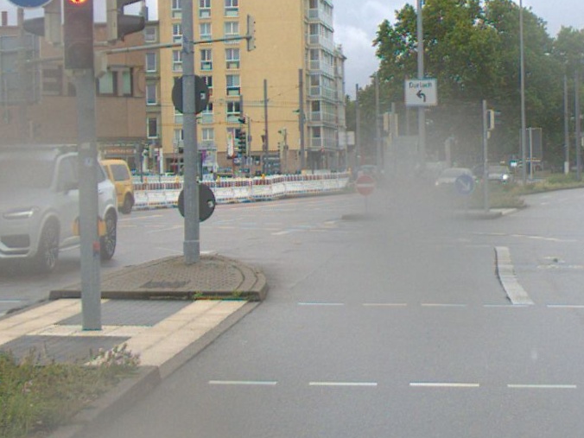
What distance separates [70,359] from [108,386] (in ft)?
6.81

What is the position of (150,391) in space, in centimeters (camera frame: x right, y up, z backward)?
(-95, -112, -961)

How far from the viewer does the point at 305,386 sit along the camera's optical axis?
390 inches

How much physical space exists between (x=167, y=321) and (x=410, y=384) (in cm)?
455

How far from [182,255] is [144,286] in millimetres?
5671

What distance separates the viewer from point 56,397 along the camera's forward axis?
28.6 feet

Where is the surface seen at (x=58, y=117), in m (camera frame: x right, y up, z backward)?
(-10.53, 4.42, -64.04)

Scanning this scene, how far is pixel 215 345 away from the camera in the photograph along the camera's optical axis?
1231 centimetres

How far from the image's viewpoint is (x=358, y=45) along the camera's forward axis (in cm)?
4108

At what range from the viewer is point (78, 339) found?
1290cm

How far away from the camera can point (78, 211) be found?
2206 centimetres

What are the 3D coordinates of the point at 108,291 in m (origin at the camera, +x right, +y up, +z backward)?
(-2.11, -0.79, -16.35)

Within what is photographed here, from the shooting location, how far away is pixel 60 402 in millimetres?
8140

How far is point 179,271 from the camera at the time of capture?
18980mm

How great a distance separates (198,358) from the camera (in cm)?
1145
